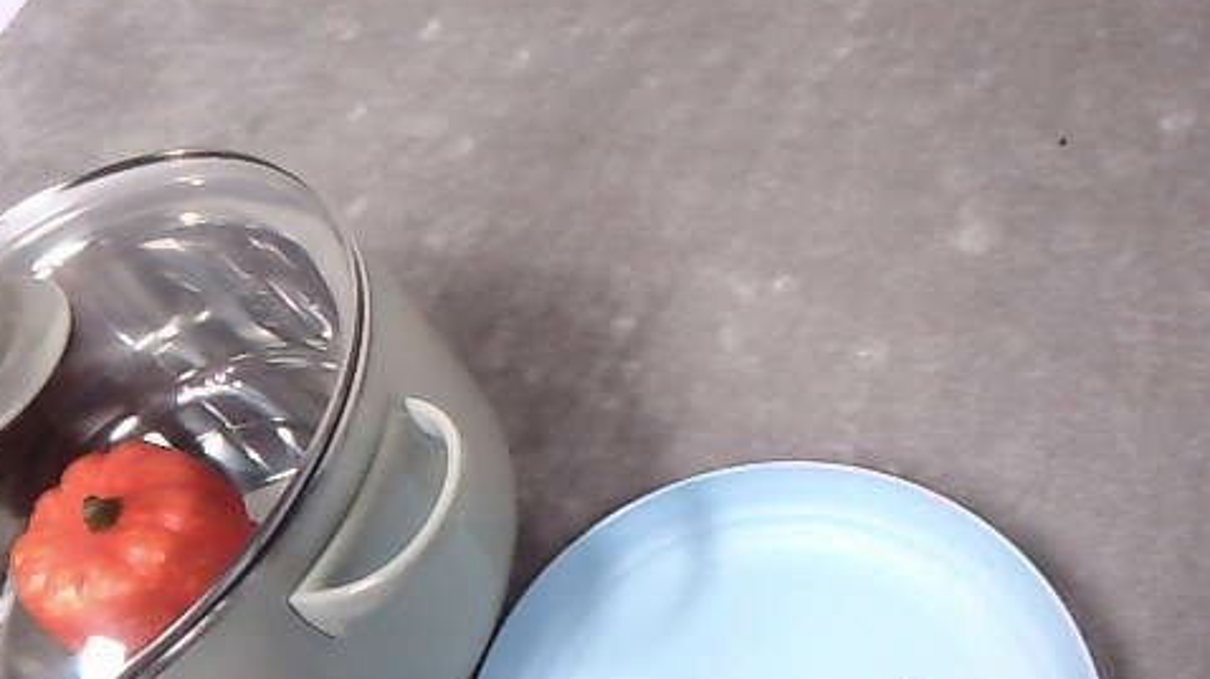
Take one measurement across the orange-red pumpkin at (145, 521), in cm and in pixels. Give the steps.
Actual size ~ 7.5 cm
Endpoints: (39, 621), (207, 463)
Size in the image = sqrt((207 - 39)**2 + (621 - 463)**2) = 231 px
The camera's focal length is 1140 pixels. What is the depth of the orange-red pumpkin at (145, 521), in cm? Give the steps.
Distance = focal length * actual size / size in the image = 1140 * 7.5 / 231 = 37.0 cm
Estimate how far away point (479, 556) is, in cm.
38.5
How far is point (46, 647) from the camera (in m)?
0.439
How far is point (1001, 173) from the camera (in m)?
0.461
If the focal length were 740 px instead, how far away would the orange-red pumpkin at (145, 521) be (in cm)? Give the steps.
Distance = focal length * actual size / size in the image = 740 * 7.5 / 231 = 24.0 cm
